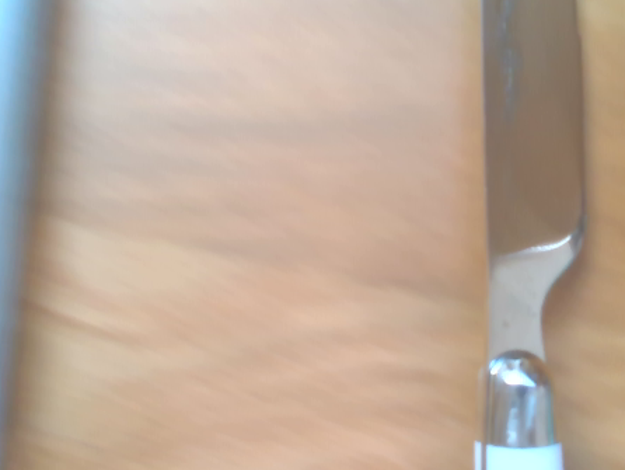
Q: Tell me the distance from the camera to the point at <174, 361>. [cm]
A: 14.8 centimeters
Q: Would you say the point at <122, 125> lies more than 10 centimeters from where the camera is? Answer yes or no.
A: Yes
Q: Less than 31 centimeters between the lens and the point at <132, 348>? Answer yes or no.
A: Yes
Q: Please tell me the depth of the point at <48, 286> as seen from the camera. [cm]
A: 15.0 centimeters
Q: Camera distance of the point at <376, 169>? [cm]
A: 14.9 centimeters
